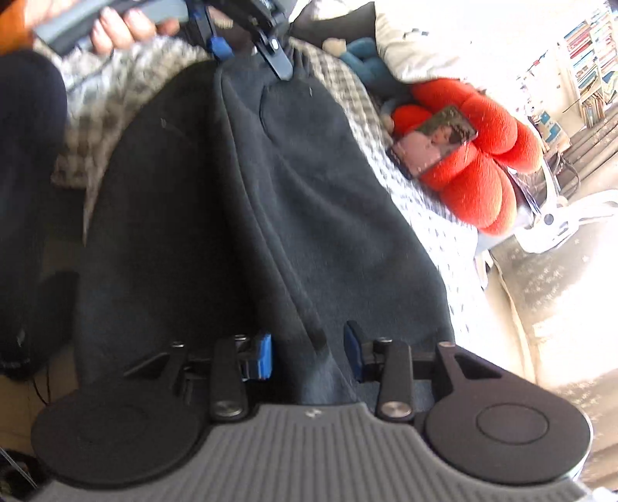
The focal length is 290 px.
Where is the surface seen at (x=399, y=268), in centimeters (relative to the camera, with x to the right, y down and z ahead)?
(7.0, 0.9, 22.2)

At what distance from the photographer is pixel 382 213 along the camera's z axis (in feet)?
0.807

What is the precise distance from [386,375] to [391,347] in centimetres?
1.9

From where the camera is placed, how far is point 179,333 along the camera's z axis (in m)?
0.146

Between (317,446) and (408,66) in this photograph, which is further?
(408,66)

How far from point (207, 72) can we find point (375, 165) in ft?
0.939

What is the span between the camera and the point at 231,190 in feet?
0.549

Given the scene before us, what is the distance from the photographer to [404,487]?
33mm

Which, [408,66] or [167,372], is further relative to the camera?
[408,66]

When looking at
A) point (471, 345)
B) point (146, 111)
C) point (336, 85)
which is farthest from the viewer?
point (336, 85)

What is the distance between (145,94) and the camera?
238mm

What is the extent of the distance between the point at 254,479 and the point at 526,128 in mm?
690

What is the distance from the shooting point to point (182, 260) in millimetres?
165

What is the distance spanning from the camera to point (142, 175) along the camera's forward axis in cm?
17.1

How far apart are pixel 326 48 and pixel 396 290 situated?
637mm

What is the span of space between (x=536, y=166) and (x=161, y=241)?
2.240ft

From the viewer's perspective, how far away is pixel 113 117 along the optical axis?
0.778 feet

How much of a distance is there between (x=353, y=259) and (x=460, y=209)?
37.3 cm

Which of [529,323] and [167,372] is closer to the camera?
[167,372]

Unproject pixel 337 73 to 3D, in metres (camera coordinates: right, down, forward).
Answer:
(0.057, -0.405, 0.545)

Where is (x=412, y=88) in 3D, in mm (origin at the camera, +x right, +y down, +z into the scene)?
(227, -378, 538)

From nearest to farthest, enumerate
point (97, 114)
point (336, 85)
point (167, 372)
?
point (167, 372) → point (97, 114) → point (336, 85)

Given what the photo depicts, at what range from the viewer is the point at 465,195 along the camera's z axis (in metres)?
0.459
